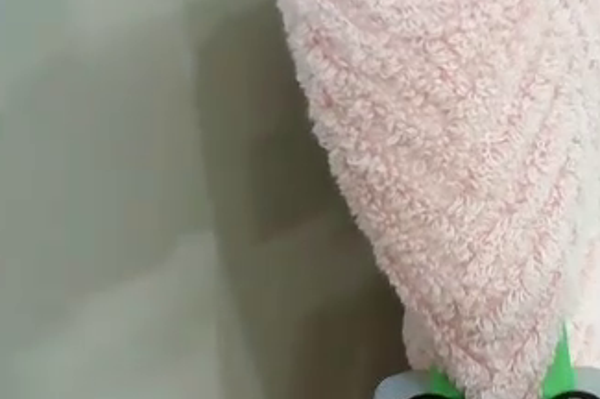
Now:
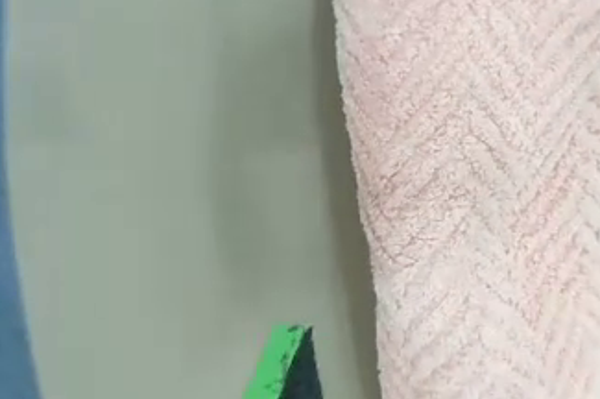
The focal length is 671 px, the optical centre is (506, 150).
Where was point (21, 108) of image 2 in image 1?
out of view
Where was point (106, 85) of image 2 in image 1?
out of view
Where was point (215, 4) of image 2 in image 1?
out of view
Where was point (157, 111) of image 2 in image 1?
out of view
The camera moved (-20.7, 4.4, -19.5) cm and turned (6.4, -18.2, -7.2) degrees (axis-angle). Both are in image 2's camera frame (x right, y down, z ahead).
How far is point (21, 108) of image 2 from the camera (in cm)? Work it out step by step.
In image 1: out of view, so can't triangulate
Depth by eye ≈ 19.3 cm
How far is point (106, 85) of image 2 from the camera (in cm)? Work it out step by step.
In image 1: out of view, so can't triangulate
Depth by eye ≈ 20.9 cm
